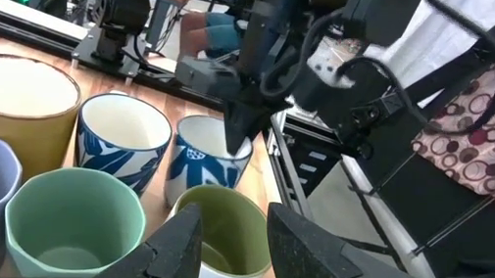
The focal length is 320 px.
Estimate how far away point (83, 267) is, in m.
0.28
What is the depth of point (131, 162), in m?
0.27
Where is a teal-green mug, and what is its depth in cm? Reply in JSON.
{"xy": [75, 219], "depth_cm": 27.0}
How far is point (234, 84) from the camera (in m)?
0.28
